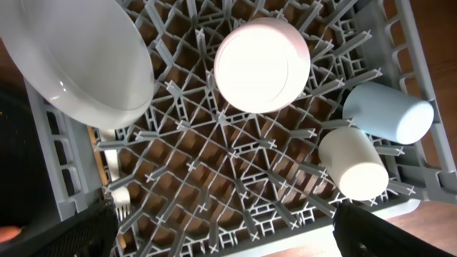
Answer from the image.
Input: Where would you grab the upright plate at (71, 58), its right or left side, to pull it in toward the middle of the image?
[1] left
[2] right
Output: 2
Input: If something struck the upright plate at (71, 58) on its left as seen in the photo, would the upright plate at (71, 58) move toward the edge or the middle of the frame?
[1] the edge
[2] the middle
Output: 2
